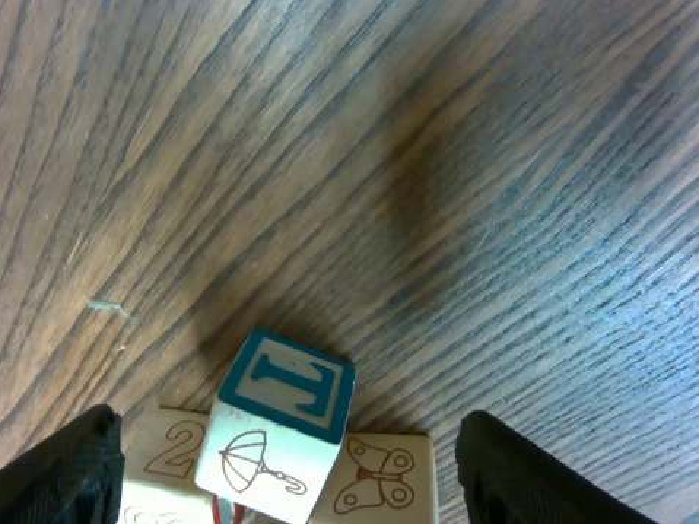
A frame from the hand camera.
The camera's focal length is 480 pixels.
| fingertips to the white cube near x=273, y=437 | 1 cm |
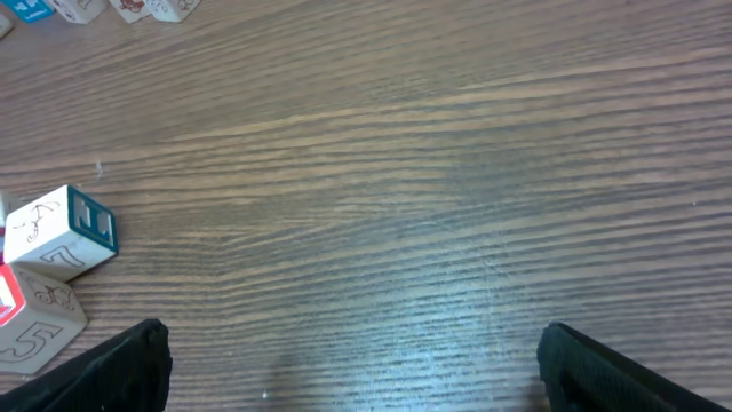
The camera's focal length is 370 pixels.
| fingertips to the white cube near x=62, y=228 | 15 cm |
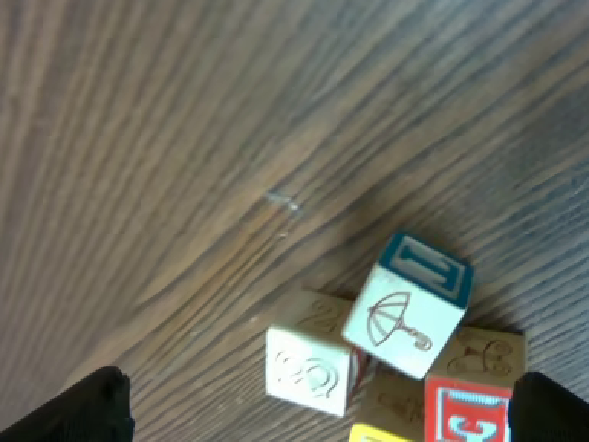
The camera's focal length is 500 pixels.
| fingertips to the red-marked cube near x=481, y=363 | 8 cm |
